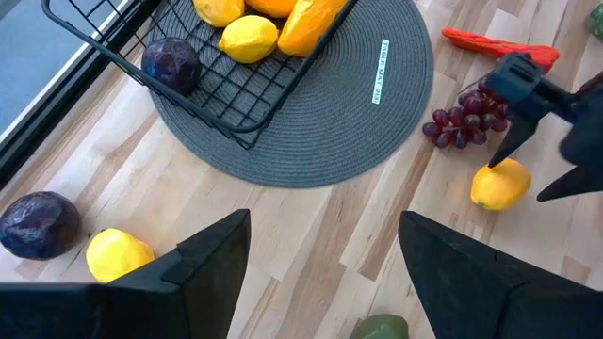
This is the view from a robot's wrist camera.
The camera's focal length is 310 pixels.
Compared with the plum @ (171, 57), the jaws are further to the right in the image.
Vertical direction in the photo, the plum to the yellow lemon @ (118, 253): down.
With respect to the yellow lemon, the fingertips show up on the right side of the frame.
